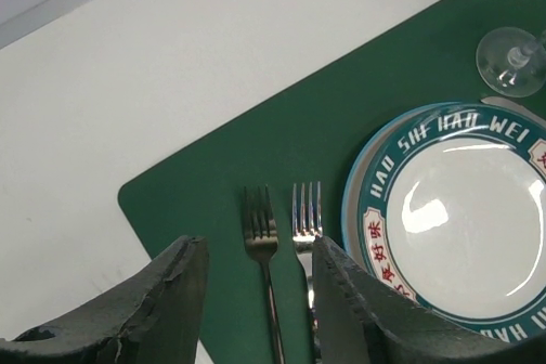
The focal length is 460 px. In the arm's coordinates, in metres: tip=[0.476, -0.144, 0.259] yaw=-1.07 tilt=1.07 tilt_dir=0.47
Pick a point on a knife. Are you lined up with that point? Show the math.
Knife: pixel (496, 102)
Spot straight below the gripper: (234, 292)
Offset right in the picture: about 0.235 m
Offset up in the picture: about 0.171 m
Picture right, in the arm's axes = (cos(yaw), sin(yaw)) = (cos(-1.07), sin(-1.07)) = (0.480, -0.877)
Picture up, in the arm's axes = (-sin(yaw), cos(yaw)) = (0.877, 0.480)
Move = offset right * picture right + offset up * picture up = 0.235 * (0.480, -0.877) + 0.171 * (0.877, 0.480) = (0.263, -0.124) m
New position = tip + move = (0.476, -0.144) + (0.263, -0.124) = (0.739, -0.268) m
Distance to move = sqrt(0.263^2 + (-0.124)^2) = 0.291 m
Lined up (within 0.02 m)? 0.291 >= 0.02, so no
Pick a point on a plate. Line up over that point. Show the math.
Plate: pixel (477, 233)
Spot straight below the gripper: (234, 292)
Offset right in the picture: about 0.201 m
Offset up in the picture: about 0.050 m
Picture right, in the arm's axes = (cos(yaw), sin(yaw)) = (cos(-1.07), sin(-1.07)) = (0.480, -0.877)
Picture up, in the arm's axes = (-sin(yaw), cos(yaw)) = (0.877, 0.480)
Move = offset right * picture right + offset up * picture up = 0.201 * (0.480, -0.877) + 0.050 * (0.877, 0.480) = (0.140, -0.152) m
New position = tip + move = (0.476, -0.144) + (0.140, -0.152) = (0.616, -0.296) m
Distance to move = sqrt(0.140^2 + (-0.152)^2) = 0.207 m
Lined up before the move (within 0.02 m)? 0.207 >= 0.02, so no
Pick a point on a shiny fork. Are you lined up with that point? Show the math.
Shiny fork: pixel (304, 208)
Spot straight below the gripper: (234, 292)
Offset right in the picture: about 0.059 m
Offset up in the picture: about 0.069 m
Picture right, in the arm's axes = (cos(yaw), sin(yaw)) = (cos(-1.07), sin(-1.07)) = (0.480, -0.877)
Picture up, in the arm's axes = (-sin(yaw), cos(yaw)) = (0.877, 0.480)
Move = offset right * picture right + offset up * picture up = 0.059 * (0.480, -0.877) + 0.069 * (0.877, 0.480) = (0.089, -0.019) m
New position = tip + move = (0.476, -0.144) + (0.089, -0.019) = (0.565, -0.163) m
Distance to move = sqrt(0.089^2 + (-0.019)^2) = 0.091 m
Lined up (within 0.02 m)? 0.091 >= 0.02, so no
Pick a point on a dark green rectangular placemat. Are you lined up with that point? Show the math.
Dark green rectangular placemat: pixel (291, 141)
Spot straight below the gripper: (234, 292)
Offset right in the picture: about 0.048 m
Offset up in the picture: about 0.129 m
Picture right, in the arm's axes = (cos(yaw), sin(yaw)) = (cos(-1.07), sin(-1.07)) = (0.480, -0.877)
Picture up, in the arm's axes = (-sin(yaw), cos(yaw)) = (0.877, 0.480)
Move = offset right * picture right + offset up * picture up = 0.048 * (0.480, -0.877) + 0.129 * (0.877, 0.480) = (0.136, 0.020) m
New position = tip + move = (0.476, -0.144) + (0.136, 0.020) = (0.612, -0.124) m
Distance to move = sqrt(0.136^2 + 0.020^2) = 0.137 m
Lined up (within 0.02 m)? 0.137 >= 0.02, so no
